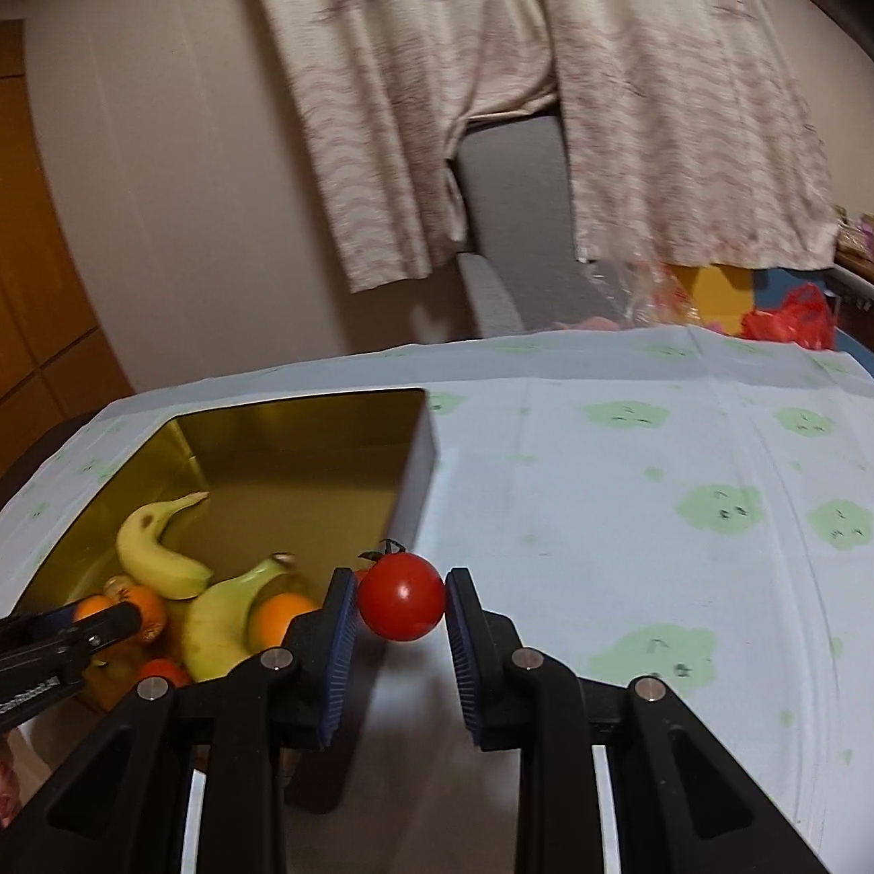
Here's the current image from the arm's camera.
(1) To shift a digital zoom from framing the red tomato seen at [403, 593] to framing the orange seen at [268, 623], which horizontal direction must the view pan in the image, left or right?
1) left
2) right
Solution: 1
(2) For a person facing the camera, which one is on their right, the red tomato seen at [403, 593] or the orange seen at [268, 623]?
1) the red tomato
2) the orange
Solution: 2
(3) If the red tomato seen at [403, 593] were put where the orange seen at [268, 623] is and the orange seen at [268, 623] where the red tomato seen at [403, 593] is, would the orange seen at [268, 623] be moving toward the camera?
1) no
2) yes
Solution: 2
